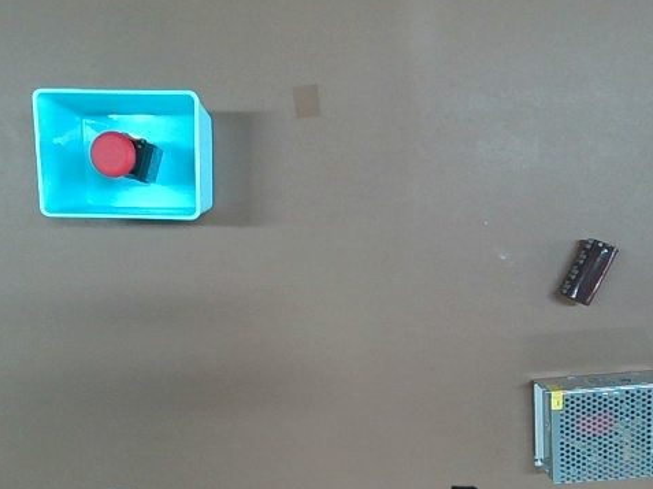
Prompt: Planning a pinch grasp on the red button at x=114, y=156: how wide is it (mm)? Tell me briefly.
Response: That'd be about 38mm.

